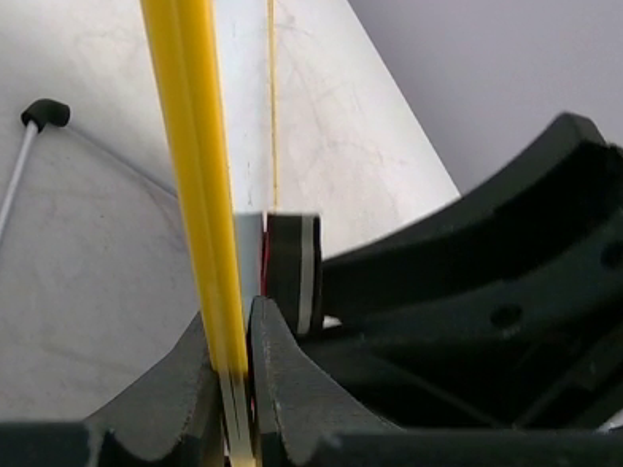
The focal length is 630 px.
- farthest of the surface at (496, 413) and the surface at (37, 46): the surface at (37, 46)
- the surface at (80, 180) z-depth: 29.5 cm
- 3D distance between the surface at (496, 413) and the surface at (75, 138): 22.8 cm
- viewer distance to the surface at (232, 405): 11.1 cm
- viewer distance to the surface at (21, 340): 23.4 cm
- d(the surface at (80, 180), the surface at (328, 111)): 31.9 cm
